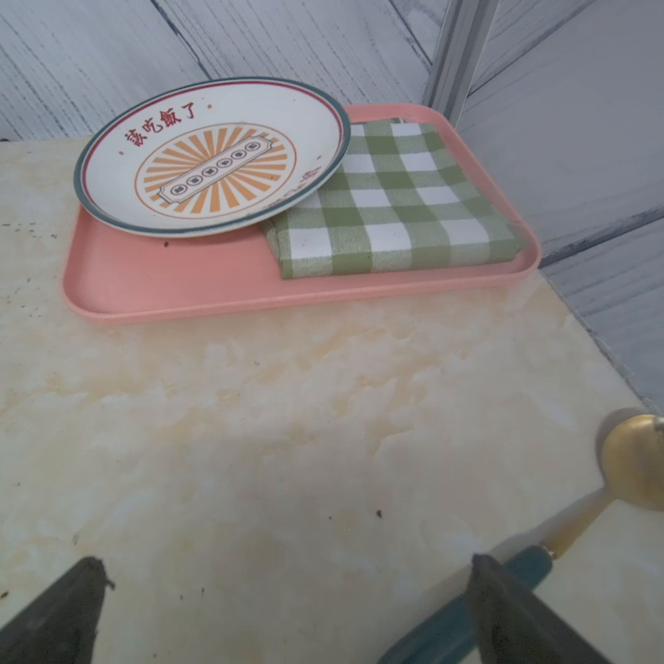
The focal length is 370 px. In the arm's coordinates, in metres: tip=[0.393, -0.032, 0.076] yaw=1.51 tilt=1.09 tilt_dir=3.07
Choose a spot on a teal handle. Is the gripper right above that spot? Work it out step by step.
Teal handle: pixel (452, 631)
Going straight down, the gripper lands at: (285, 590)
Error right in the image ≈ 0.062 m
Error up in the image ≈ -0.012 m
Image right, in the arm's axes = (cos(yaw), sin(yaw)) = (cos(1.51), sin(1.51)) = (0.061, 0.998)
Image up, in the arm's axes = (-sin(yaw), cos(yaw)) = (-0.998, 0.061)
Move = error right × image right + error up × image up = 0.062 × (0.061, 0.998) + (-0.012) × (-0.998, 0.061) = (0.016, 0.061) m
New position = tip + move = (0.393, -0.032) + (0.016, 0.061) = (0.409, 0.029) m
Length of the move = √(0.016² + 0.061²) = 0.063 m
Lined up (within 0.02 m)? 0.063 ≥ 0.02, so no
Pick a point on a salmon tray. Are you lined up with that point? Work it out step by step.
Salmon tray: pixel (166, 281)
Going straight down, the gripper lands at: (285, 590)
Error right in the image ≈ -0.076 m
Error up in the image ≈ 0.154 m
Image right, in the arm's axes = (cos(yaw), sin(yaw)) = (cos(1.51), sin(1.51)) = (0.061, 0.998)
Image up, in the arm's axes = (-sin(yaw), cos(yaw)) = (-0.998, 0.061)
Move = error right × image right + error up × image up = -0.076 × (0.061, 0.998) + 0.154 × (-0.998, 0.061) = (-0.158, -0.066) m
New position = tip + move = (0.393, -0.032) + (-0.158, -0.066) = (0.235, -0.098) m
Length of the move = √((-0.158)² + (-0.066)²) = 0.171 m
Lined up (within 0.02 m)? 0.171 ≥ 0.02, so no
